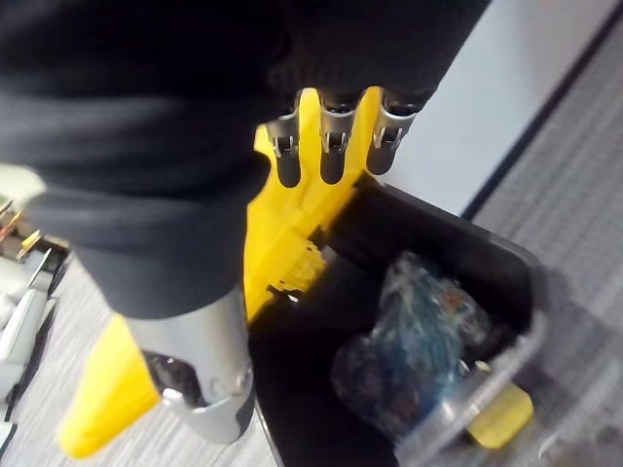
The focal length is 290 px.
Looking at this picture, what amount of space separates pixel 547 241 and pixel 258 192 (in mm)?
738

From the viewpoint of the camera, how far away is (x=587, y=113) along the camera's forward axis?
647 millimetres

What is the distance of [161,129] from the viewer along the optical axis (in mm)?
39

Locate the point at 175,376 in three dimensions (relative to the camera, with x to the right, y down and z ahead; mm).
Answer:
(-28, 29, 64)

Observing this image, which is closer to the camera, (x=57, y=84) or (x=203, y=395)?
(x=57, y=84)

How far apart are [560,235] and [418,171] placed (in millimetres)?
311

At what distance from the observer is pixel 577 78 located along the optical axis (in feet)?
2.27

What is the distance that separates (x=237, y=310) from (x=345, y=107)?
10.4 centimetres

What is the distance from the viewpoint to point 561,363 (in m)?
0.50

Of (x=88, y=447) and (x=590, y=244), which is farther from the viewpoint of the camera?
(x=590, y=244)

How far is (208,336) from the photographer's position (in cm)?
6.2

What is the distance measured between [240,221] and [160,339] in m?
0.03

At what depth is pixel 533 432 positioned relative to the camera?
1.591 ft

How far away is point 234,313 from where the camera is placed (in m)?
0.07

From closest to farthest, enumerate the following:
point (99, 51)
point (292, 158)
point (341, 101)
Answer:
point (99, 51), point (341, 101), point (292, 158)

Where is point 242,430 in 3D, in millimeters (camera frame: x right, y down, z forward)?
(-18, 55, 87)

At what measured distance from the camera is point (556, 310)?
1.772ft
